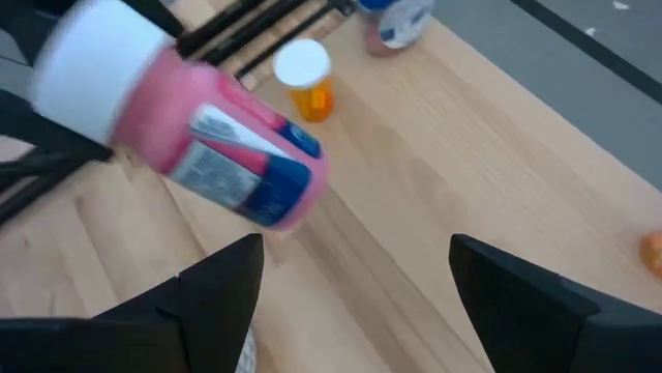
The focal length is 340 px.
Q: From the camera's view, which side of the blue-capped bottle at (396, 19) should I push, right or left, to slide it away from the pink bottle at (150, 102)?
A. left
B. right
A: A.
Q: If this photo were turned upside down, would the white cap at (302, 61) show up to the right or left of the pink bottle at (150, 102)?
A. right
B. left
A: B.
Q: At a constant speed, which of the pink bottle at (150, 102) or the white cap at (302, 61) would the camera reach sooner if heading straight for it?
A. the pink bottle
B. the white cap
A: A.
